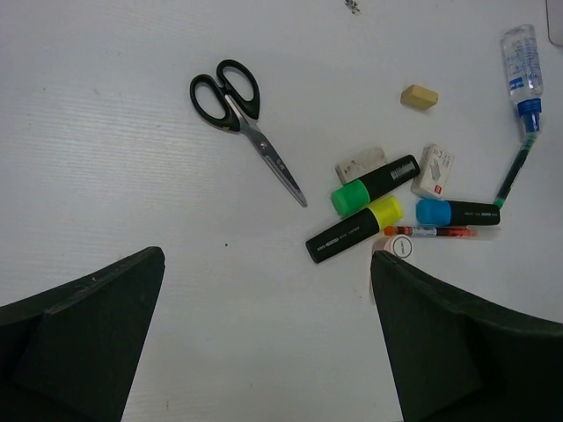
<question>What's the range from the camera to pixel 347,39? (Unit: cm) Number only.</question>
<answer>36.8</answer>
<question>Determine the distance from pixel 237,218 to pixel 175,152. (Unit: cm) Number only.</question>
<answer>8.1</answer>
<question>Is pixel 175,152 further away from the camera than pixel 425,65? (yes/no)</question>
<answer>No</answer>
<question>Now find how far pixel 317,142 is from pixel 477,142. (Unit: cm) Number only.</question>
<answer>20.2</answer>
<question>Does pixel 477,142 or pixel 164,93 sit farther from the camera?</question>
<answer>pixel 477,142</answer>
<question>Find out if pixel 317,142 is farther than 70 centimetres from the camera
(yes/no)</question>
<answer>No</answer>
